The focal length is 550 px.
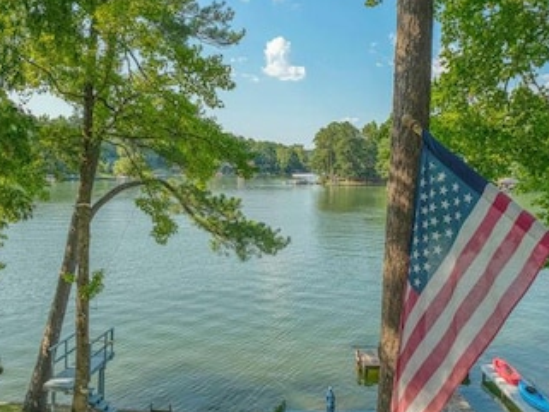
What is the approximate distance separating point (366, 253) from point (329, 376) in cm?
2095

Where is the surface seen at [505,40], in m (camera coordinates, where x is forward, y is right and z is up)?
(8.06, 3.50, 2.52)

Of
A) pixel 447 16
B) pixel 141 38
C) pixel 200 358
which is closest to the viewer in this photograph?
pixel 447 16

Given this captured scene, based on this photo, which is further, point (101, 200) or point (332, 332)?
point (332, 332)

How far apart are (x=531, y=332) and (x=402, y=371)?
73.9 feet

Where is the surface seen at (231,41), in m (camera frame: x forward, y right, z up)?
(11.98, -0.96, 3.70)

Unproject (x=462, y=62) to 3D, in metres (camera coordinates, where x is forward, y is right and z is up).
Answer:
(8.36, 2.95, 2.26)

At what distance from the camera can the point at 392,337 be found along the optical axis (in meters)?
5.39

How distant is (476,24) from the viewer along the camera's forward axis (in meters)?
7.89

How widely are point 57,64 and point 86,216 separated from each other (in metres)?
3.32

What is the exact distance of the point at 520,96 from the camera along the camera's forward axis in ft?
28.4

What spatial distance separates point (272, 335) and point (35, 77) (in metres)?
16.1

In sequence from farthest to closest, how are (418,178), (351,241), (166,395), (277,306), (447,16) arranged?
(351,241) → (277,306) → (166,395) → (447,16) → (418,178)

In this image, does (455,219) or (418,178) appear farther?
(418,178)

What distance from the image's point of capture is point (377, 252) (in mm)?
40303

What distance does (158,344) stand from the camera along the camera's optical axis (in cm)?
2256

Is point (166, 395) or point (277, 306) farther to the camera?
point (277, 306)

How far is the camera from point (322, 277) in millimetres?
33227

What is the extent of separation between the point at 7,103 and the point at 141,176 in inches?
243

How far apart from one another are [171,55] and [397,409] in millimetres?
8054

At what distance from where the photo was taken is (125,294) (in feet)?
96.1

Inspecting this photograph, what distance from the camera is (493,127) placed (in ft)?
28.0

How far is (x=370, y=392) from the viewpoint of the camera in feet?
59.2
